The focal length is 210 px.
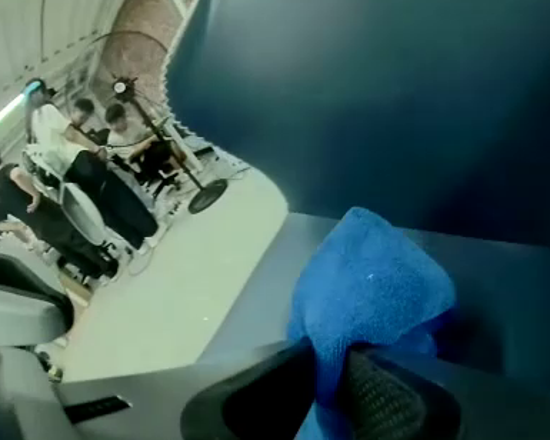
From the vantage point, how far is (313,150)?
0.23 m

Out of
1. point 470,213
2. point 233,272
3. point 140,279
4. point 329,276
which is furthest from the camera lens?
point 140,279

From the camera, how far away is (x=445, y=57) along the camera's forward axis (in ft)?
0.33

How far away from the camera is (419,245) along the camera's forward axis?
201 millimetres

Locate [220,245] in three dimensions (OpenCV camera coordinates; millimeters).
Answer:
(-330, 148, 1323)

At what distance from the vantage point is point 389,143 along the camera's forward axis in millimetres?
173

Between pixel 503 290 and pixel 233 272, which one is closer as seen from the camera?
pixel 503 290

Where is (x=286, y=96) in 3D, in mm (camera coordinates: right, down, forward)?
(7, -123, 202)

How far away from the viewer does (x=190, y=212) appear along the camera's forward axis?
1875 mm

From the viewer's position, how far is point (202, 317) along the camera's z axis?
1.01 metres

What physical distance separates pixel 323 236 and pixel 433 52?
0.23 meters

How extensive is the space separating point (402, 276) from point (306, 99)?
0.18 meters

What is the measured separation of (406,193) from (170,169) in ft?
9.43

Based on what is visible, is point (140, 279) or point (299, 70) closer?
point (299, 70)

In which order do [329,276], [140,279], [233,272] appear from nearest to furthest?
[329,276]
[233,272]
[140,279]

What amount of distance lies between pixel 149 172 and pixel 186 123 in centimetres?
254.0

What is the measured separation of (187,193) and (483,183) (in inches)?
92.60

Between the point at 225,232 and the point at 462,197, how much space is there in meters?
1.34

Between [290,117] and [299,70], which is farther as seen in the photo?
[290,117]

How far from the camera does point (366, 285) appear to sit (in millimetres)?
99

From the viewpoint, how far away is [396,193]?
20.3 centimetres

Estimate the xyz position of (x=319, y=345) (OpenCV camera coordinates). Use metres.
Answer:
(0.020, 0.062, 0.096)

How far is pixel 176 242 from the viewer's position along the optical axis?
1658 millimetres
